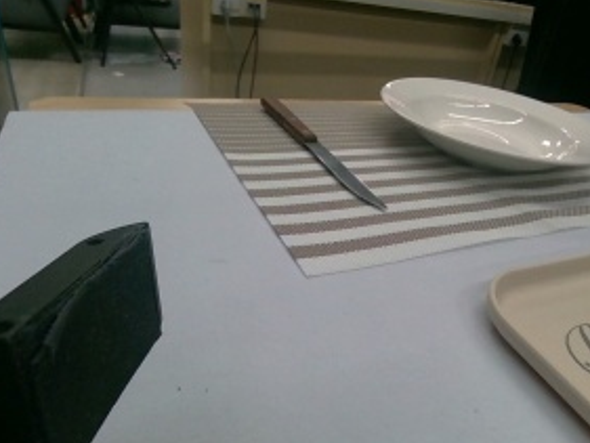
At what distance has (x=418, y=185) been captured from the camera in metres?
0.339

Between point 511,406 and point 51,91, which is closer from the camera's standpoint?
point 511,406

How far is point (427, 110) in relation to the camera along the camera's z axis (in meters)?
0.454

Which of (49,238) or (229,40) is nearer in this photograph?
(49,238)

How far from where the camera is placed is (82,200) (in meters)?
0.272

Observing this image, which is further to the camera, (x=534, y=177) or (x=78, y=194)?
(x=534, y=177)

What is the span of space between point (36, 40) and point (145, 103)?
11.443ft

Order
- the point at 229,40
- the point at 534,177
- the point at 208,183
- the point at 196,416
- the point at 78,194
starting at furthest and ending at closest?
the point at 229,40 > the point at 534,177 > the point at 208,183 > the point at 78,194 > the point at 196,416

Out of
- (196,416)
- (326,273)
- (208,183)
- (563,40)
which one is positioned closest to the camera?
(196,416)

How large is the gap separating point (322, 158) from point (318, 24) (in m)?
1.410

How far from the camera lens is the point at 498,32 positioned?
1825 mm

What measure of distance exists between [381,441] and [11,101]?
1.881m

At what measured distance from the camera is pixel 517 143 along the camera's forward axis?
426 millimetres

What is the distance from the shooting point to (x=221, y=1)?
57.89 inches

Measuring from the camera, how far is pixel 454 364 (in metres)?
0.189

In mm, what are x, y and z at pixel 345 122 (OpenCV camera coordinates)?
(50, -96, 445)

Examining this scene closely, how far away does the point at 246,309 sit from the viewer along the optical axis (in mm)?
208

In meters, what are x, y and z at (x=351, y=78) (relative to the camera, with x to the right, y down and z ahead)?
(0.222, -0.550, 1.755)

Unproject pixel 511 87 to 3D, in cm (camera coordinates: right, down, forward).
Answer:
(96.9, -60.2, 197.0)

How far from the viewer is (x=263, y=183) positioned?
0.312m

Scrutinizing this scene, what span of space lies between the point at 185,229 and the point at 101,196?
0.061m

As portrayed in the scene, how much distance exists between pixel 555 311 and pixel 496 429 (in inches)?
3.44

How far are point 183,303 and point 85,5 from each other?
376.9 cm
